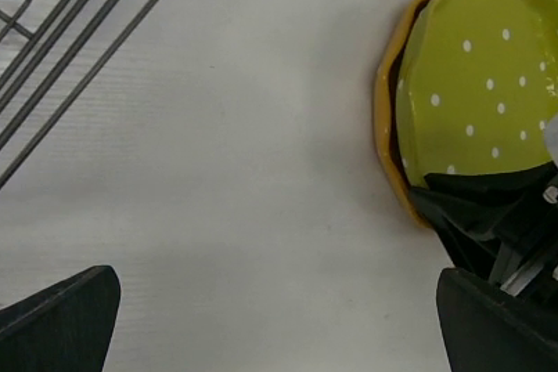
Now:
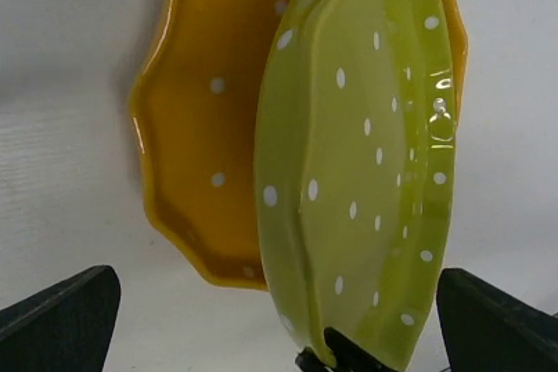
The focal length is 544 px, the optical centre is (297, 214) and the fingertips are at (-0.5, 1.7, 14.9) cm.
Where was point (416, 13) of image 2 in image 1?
[546, 22]
